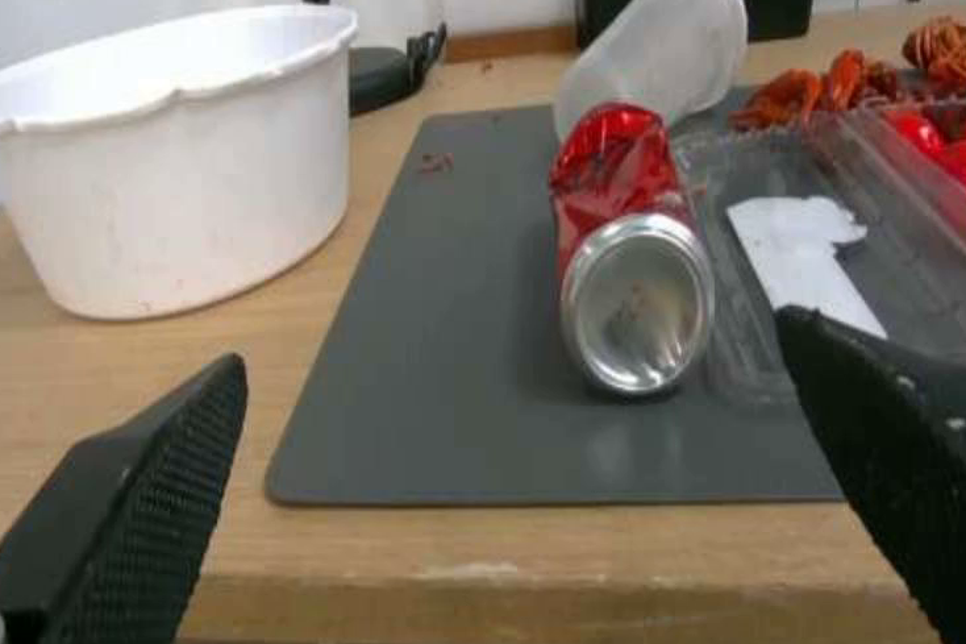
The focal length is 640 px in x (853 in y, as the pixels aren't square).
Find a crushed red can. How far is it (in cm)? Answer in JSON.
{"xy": [636, 271], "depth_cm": 22.8}
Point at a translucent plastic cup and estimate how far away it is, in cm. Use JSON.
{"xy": [666, 57], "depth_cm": 43.8}
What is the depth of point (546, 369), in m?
0.267
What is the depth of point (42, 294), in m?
0.393
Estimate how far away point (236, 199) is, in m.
0.332
